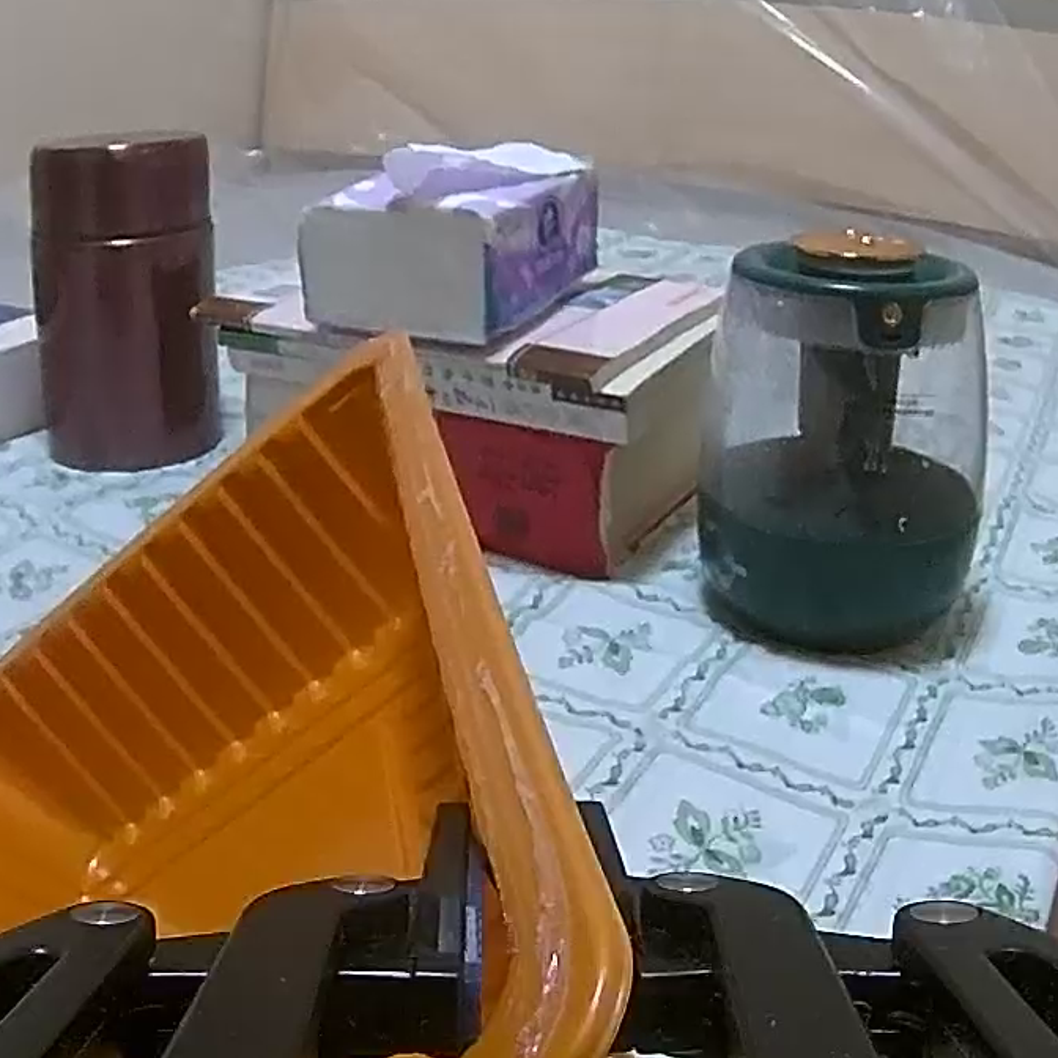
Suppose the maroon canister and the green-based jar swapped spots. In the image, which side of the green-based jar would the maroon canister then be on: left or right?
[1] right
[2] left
[1]
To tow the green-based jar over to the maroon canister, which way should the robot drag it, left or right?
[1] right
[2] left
[2]
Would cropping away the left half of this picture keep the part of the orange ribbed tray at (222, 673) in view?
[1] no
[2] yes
[1]
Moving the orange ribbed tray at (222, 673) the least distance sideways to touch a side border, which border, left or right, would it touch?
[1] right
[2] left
[2]
